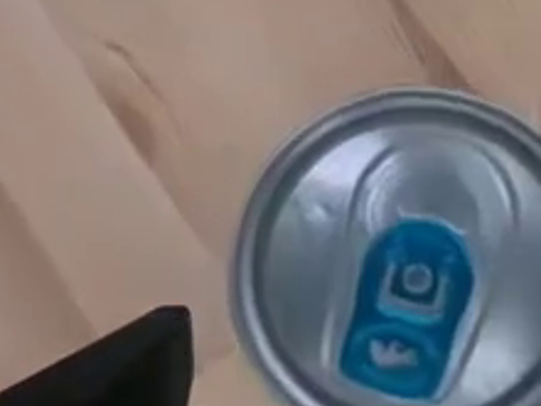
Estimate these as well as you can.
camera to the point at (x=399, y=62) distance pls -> 23.6 centimeters.
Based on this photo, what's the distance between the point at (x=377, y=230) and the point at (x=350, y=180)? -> 1.7 centimeters.
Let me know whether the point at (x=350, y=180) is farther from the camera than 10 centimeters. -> Yes.
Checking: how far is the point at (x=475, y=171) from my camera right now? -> 23.5 centimeters.
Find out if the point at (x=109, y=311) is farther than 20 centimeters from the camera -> Yes.
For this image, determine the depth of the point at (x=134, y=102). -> 25.1 centimeters.
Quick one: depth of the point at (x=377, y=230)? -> 24.2 centimeters.
